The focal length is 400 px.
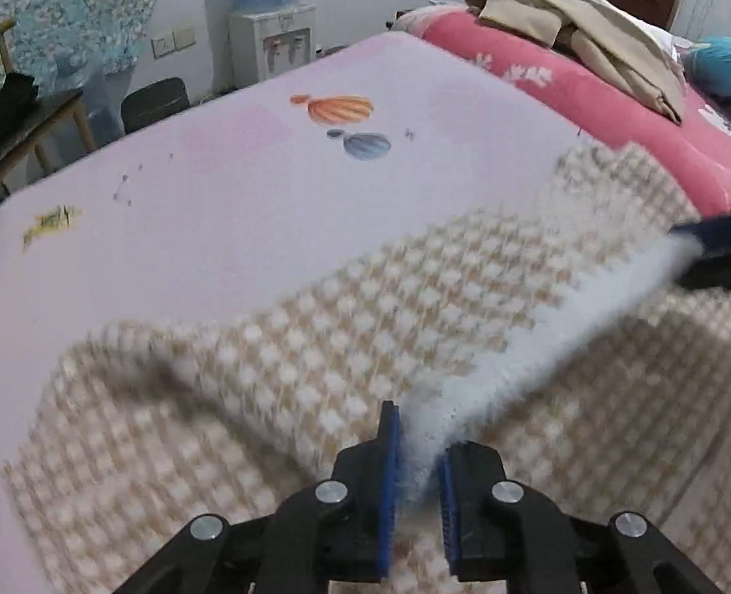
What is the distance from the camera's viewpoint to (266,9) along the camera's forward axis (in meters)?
1.121

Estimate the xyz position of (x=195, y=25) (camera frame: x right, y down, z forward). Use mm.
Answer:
(-669, -1026, 1167)

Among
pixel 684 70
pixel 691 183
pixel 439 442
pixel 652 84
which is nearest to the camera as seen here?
pixel 439 442

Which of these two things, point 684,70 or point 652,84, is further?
point 684,70

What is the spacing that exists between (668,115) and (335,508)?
52.3 centimetres

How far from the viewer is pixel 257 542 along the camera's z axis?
66 mm

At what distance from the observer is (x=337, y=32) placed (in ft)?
4.608

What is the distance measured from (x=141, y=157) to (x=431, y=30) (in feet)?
1.322

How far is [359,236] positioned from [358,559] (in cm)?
20.6

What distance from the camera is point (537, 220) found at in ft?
0.649

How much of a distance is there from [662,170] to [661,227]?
51 mm

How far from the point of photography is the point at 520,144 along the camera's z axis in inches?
12.21

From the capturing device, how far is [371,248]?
243mm

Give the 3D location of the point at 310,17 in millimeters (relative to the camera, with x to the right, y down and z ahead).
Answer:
(-232, -1026, 1209)

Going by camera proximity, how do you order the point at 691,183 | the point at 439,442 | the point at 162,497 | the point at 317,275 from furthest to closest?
the point at 691,183, the point at 317,275, the point at 162,497, the point at 439,442

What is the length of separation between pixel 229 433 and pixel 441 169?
240 mm

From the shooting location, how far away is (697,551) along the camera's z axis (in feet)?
0.320

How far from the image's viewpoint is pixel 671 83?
1.179ft

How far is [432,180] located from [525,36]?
328 millimetres

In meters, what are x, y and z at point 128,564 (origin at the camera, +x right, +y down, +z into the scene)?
(-0.092, 0.096, 0.105)

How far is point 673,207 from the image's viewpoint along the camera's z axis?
210 mm

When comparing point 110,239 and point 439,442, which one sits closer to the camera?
point 439,442

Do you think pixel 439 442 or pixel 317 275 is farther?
pixel 317 275
